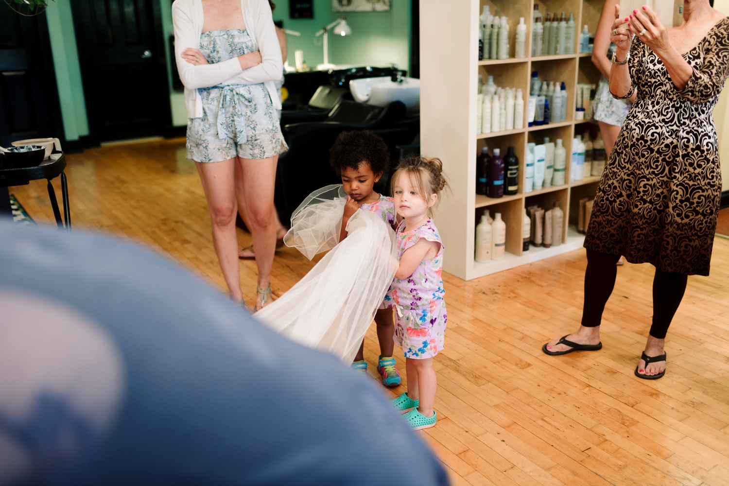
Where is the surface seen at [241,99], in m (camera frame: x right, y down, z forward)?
(-0.49, -0.58, 2.42)

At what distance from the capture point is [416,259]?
5.56 ft

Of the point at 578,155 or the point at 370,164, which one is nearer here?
the point at 370,164

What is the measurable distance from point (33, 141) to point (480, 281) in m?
2.17

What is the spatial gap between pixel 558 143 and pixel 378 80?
9.19ft

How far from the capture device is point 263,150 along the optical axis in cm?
247

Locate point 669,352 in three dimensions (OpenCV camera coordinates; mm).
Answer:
(1186, 426, 2340)

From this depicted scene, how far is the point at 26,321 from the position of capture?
0.31 m

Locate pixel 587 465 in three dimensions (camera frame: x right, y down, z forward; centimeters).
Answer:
(64, 64, 172)

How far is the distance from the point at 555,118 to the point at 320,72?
14.5 ft

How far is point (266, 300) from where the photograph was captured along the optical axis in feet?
9.02

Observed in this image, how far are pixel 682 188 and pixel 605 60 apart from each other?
47.4 inches

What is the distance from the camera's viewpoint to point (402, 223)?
1827 mm

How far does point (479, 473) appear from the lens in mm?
1700

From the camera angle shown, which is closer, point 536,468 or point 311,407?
point 311,407

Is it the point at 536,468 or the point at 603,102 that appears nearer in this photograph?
the point at 536,468

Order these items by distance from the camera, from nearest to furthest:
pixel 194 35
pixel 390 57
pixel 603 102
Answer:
1. pixel 194 35
2. pixel 603 102
3. pixel 390 57

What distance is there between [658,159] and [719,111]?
2.53 meters

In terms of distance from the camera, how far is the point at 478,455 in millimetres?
1779

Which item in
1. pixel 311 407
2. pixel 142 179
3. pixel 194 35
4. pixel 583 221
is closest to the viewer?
pixel 311 407

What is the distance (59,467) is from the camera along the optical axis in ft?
1.04

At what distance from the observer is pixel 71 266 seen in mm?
309

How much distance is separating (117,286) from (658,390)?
2178 mm
